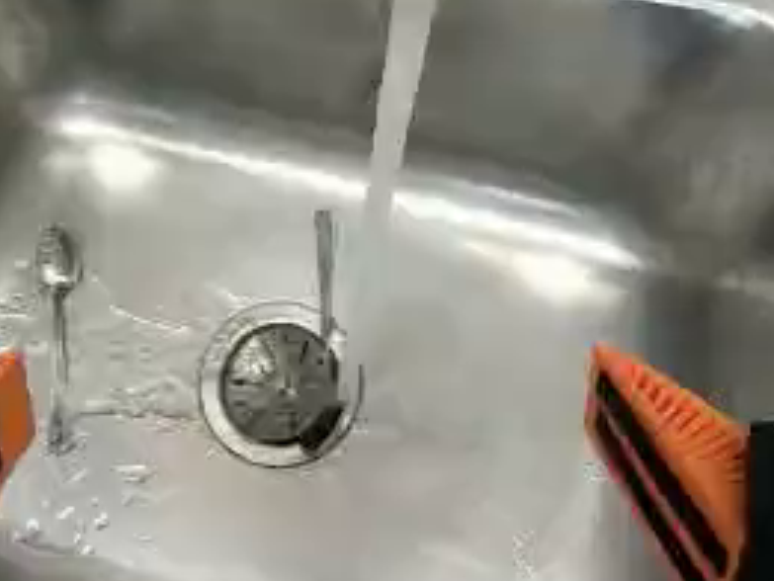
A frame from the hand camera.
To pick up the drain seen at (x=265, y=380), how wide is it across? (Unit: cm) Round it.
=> Just about 10cm.
